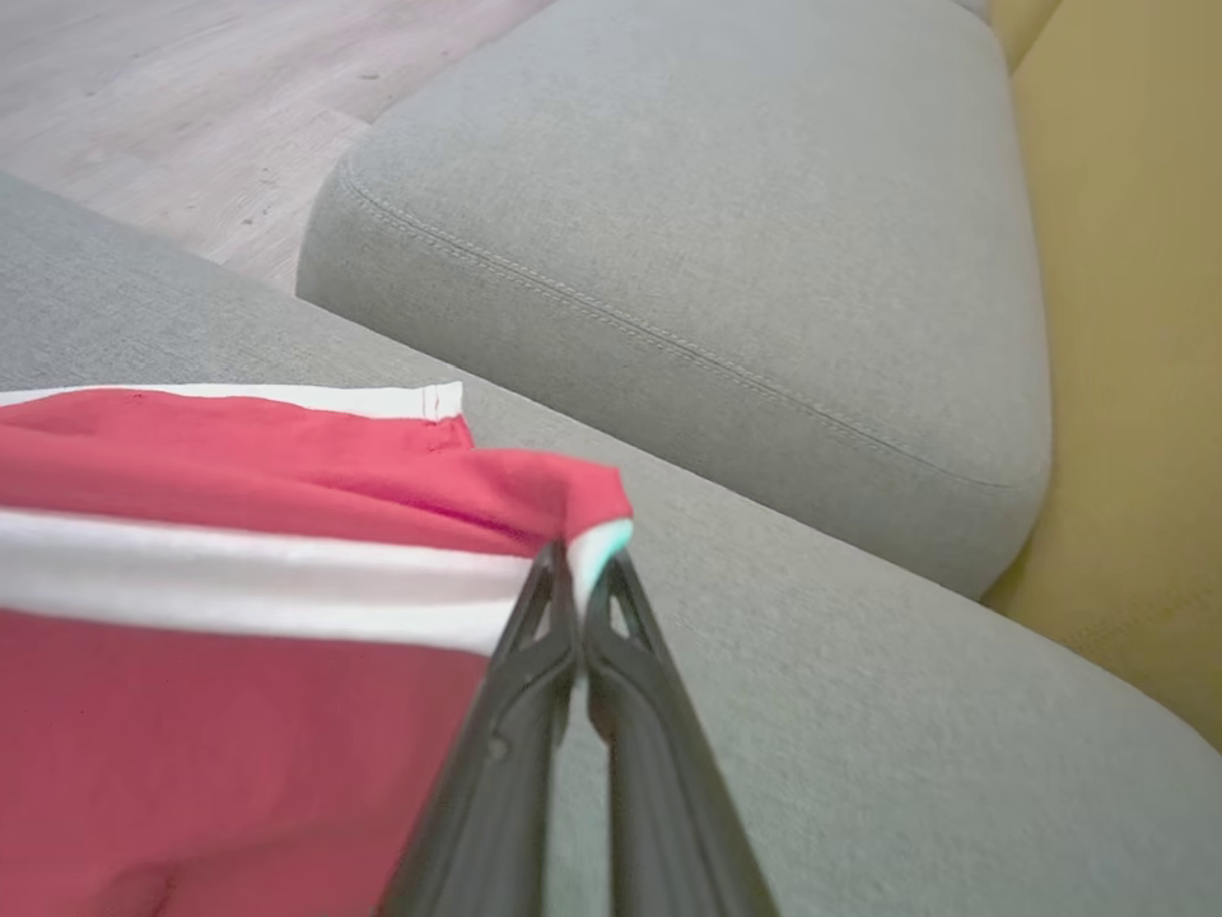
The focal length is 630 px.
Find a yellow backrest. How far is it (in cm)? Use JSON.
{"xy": [1198, 571], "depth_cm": 34.0}
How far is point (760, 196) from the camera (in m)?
0.452
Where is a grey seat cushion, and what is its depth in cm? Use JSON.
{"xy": [682, 218], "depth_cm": 42.2}
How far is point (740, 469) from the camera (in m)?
0.406
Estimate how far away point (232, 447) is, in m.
0.211
